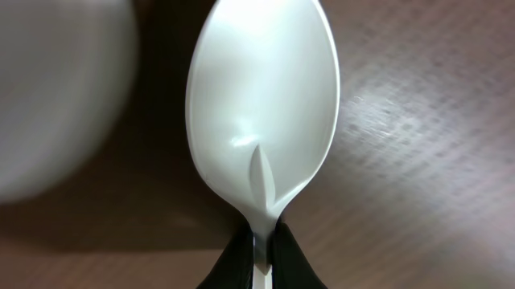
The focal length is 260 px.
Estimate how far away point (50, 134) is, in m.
0.072
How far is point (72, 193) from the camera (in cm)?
8.2
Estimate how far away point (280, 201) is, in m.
0.082
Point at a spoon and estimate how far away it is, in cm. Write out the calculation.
Pixel: (263, 91)
Opposite edges: (189, 144), (329, 144)
Span in pixels = 329 - 189 = 140 px
Physical span ≈ 4.1 cm
Depth = focal length * physical span / span in pixels = 260 * 4.1 / 140 = 7.6 cm
